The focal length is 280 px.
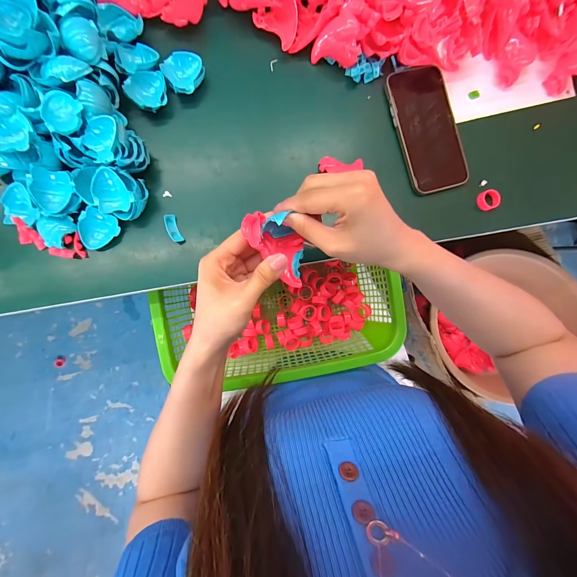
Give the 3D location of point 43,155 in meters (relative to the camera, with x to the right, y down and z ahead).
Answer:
(-0.254, -0.138, 0.292)

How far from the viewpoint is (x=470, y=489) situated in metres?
0.17

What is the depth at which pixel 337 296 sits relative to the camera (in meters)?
0.46

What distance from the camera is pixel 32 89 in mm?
277

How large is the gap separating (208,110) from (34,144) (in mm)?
187

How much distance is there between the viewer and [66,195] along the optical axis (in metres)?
0.30

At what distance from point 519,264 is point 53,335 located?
1.49 m

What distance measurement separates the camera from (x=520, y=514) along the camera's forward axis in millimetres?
147

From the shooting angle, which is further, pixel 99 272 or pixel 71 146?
pixel 99 272

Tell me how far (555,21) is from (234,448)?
64.8cm

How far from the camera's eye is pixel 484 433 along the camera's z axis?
192mm

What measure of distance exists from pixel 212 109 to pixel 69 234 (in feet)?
0.74

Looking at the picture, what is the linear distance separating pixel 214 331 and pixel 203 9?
385 mm

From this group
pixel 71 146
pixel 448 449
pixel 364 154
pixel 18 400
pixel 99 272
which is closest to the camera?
pixel 448 449

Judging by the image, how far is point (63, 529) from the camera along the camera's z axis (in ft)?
3.38

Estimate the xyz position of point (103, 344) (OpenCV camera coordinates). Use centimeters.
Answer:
(-67.3, 20.3, 102.3)

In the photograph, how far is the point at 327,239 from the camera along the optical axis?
24.0 centimetres

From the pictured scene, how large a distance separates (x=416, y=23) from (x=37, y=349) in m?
1.37

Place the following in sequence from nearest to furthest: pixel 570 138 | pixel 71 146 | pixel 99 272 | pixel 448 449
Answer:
1. pixel 448 449
2. pixel 71 146
3. pixel 99 272
4. pixel 570 138

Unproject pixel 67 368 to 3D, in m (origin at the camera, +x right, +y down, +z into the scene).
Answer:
(-0.797, 0.290, 1.014)

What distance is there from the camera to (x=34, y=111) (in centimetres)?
27.7

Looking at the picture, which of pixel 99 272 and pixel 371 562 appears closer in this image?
pixel 371 562

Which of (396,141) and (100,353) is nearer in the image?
(396,141)
